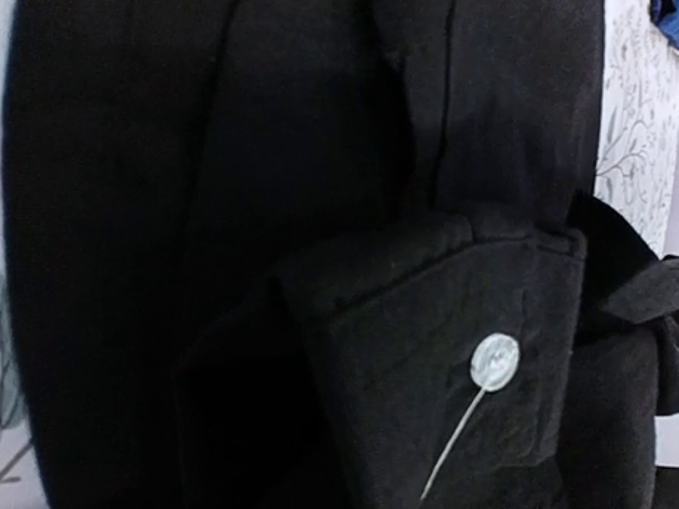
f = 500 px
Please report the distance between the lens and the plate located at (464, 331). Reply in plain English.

This image doesn't seem to have a plate in it.

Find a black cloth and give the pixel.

(284, 142)

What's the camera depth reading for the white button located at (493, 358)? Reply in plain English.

Looks like 9.2 cm.

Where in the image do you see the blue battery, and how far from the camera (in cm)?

I don't see the blue battery anywhere in the frame.

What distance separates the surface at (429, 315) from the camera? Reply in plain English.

Estimated at 7.7 cm.

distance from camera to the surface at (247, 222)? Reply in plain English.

That's 9.5 cm.

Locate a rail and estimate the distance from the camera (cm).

I can't see the rail here.

